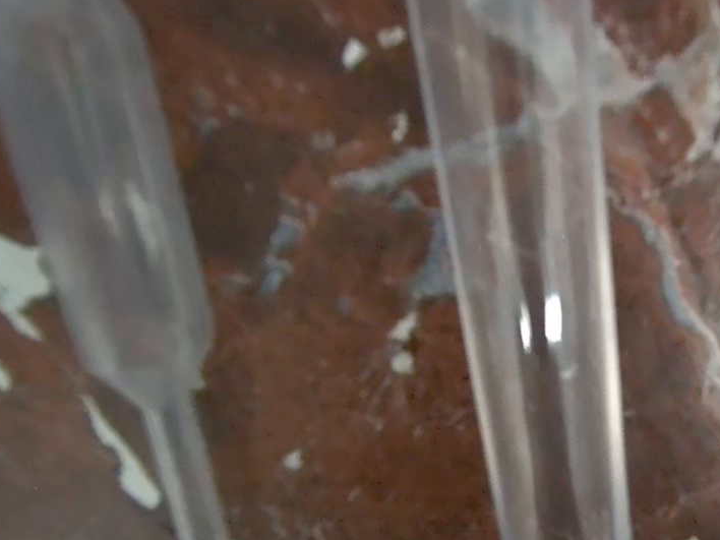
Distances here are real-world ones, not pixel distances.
- What's the as-the-crow-flies distance from the spot at 367,115 to the spot at 14,213?
- About 3.6 centimeters, straight-line.
- How far back from the lens is the spot at 717,122?
- I'd estimate 6.2 centimeters.
- Estimate depth: the spot at 275,514.
- I'd estimate 8.6 centimeters.
